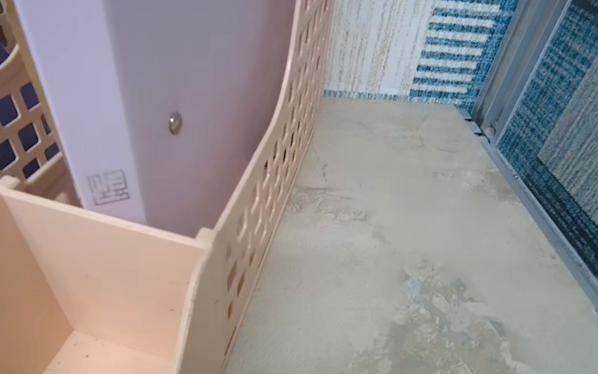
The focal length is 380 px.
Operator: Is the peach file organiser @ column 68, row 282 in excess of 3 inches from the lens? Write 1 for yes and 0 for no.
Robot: 1
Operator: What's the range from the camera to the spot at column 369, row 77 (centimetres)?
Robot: 46.3 centimetres
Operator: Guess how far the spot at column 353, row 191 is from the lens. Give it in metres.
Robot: 0.321 metres
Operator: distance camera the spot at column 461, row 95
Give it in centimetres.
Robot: 48.8 centimetres
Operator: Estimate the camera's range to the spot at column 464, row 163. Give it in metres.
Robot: 0.376 metres
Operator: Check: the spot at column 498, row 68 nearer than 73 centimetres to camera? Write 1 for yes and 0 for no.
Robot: 1
